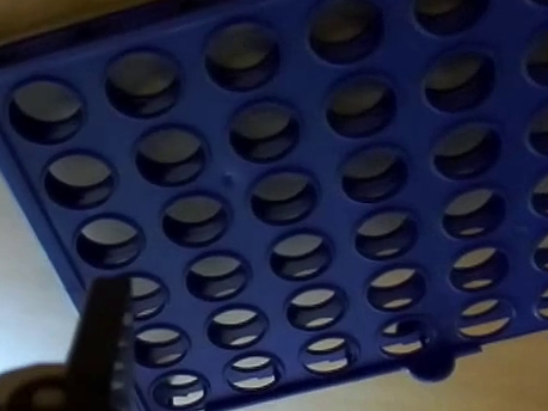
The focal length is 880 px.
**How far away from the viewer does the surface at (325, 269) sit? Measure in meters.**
0.366 m

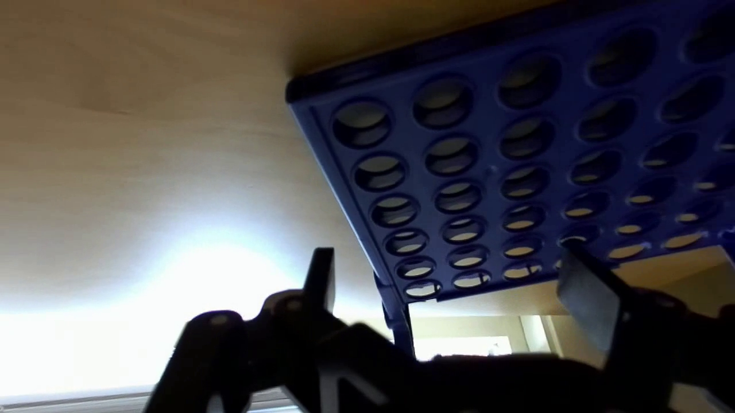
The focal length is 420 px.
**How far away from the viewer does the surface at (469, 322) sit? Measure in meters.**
0.652 m

